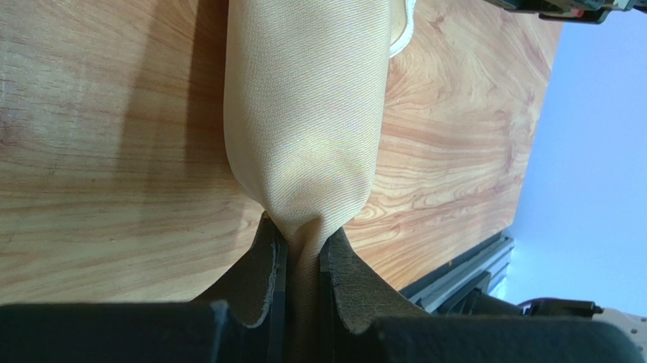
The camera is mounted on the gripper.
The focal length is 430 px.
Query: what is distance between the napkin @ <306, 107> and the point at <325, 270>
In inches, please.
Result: 1.8
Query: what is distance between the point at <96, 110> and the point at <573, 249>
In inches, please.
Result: 32.5
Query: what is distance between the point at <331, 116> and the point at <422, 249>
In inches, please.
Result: 11.0
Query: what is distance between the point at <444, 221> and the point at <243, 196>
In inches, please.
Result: 11.1
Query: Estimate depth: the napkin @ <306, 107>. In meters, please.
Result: 0.115
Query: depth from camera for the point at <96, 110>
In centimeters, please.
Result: 11.3
